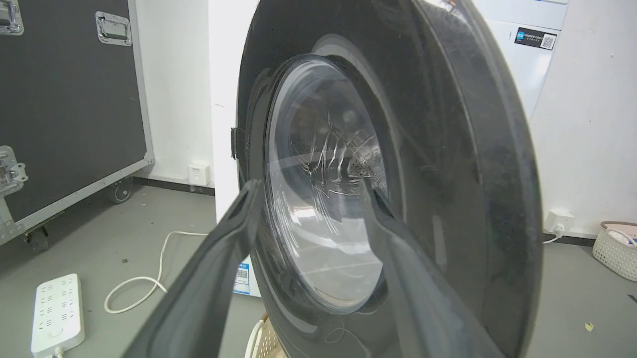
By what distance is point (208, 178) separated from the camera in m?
1.16

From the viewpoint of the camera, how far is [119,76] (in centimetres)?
91.3

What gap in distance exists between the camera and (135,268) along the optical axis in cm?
74.2

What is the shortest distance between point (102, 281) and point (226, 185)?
0.54m

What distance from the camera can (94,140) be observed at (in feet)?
2.80

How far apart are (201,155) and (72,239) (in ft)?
1.82

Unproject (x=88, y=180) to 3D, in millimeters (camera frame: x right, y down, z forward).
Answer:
(-824, 24, 849)

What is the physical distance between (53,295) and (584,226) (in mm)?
1951

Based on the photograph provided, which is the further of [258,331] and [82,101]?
[82,101]

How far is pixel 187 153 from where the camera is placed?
1139 millimetres

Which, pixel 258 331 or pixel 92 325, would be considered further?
pixel 92 325

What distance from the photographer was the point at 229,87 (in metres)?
0.46

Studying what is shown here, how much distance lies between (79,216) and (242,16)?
1.10 metres

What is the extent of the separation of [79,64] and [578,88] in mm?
1745

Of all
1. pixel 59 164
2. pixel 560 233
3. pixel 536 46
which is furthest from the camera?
pixel 560 233

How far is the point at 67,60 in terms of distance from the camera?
0.72 metres

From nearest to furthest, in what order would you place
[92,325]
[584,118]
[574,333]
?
1. [92,325]
2. [574,333]
3. [584,118]

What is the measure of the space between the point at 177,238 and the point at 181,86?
0.63 m

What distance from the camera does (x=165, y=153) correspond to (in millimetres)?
1151

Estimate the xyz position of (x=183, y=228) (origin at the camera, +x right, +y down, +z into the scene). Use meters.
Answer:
(-0.520, 0.217, 0.948)

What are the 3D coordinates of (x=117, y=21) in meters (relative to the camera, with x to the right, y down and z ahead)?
(-0.742, -0.569, 0.862)

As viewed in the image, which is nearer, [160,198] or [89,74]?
[89,74]

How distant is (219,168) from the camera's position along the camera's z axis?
52.2 centimetres
